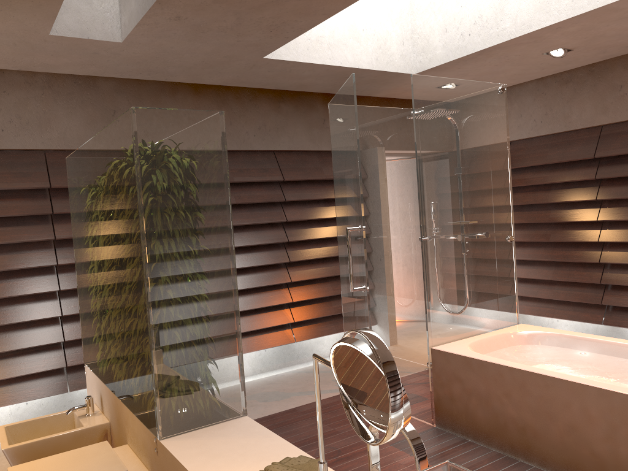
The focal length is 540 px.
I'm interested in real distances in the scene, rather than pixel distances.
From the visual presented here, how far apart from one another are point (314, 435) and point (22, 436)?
1636mm

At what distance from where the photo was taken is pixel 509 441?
295 centimetres

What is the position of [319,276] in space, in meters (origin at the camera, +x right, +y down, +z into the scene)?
(0.06, 0.39, 5.24)

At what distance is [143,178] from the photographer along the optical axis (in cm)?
194

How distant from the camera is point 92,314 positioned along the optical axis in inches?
111

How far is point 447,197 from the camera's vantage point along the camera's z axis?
11.5 feet

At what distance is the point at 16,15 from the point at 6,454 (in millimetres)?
2133

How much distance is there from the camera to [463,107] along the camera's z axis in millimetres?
3585

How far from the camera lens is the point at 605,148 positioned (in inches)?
190

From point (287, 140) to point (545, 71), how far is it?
2.39 m

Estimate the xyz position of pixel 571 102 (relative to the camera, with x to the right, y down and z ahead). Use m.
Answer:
(2.41, -1.24, 5.10)

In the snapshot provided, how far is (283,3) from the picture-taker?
2856 millimetres

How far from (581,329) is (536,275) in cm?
65

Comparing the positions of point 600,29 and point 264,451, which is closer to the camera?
point 264,451

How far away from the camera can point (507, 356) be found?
3384 mm

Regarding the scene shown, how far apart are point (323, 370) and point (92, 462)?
285cm

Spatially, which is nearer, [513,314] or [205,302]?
[205,302]

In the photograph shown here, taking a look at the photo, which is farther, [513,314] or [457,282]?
[513,314]

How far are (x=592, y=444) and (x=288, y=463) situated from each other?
165 centimetres

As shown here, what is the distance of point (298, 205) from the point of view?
5205 mm

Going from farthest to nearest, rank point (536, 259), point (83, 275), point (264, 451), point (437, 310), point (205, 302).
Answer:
point (536, 259) → point (437, 310) → point (83, 275) → point (205, 302) → point (264, 451)

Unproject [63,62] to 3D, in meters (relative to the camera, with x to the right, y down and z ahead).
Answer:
(-1.66, -1.15, 3.60)

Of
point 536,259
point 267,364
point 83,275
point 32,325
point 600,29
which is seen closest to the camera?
point 83,275
